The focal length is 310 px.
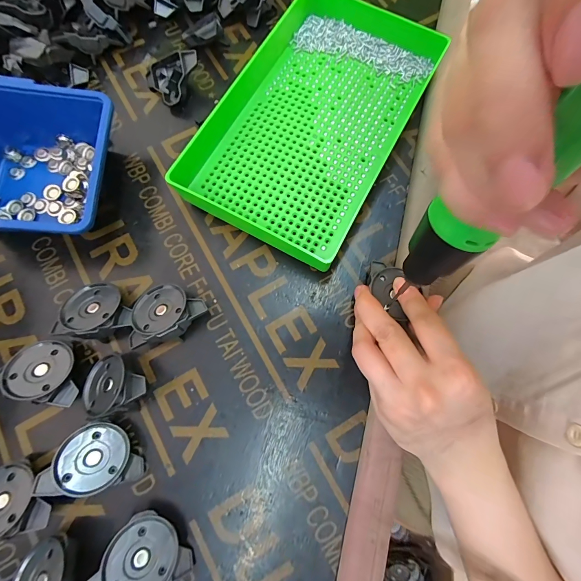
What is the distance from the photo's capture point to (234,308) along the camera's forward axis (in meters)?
0.260

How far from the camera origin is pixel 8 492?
0.739 feet

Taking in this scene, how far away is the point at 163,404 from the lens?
0.247 m

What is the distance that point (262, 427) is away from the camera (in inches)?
9.45

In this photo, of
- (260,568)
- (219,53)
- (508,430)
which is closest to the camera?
(260,568)

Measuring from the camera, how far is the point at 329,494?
0.230m

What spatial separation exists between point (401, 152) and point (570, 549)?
12.17 inches

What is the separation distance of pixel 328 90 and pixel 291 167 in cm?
9.1

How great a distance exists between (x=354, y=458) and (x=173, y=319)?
0.557 feet

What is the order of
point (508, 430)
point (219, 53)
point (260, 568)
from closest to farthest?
point (260, 568) → point (508, 430) → point (219, 53)

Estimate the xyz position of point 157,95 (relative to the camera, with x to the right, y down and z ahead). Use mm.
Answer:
(-130, -193, 305)

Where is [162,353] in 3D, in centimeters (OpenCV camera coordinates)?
(-10.1, 5.0, 25.7)

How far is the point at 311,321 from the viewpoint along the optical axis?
0.840ft

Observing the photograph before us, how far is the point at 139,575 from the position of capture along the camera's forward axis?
206 millimetres

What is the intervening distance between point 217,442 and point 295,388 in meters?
0.069

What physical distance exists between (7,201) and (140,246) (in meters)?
0.124

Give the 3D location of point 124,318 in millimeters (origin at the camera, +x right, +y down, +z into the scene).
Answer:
(-125, 20, 243)

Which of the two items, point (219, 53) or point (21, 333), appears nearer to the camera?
point (21, 333)

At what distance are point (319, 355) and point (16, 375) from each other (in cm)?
21.7

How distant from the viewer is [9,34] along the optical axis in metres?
0.280

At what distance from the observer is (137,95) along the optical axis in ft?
1.001

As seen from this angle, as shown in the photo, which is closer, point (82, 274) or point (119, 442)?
point (119, 442)

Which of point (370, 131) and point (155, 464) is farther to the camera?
point (370, 131)
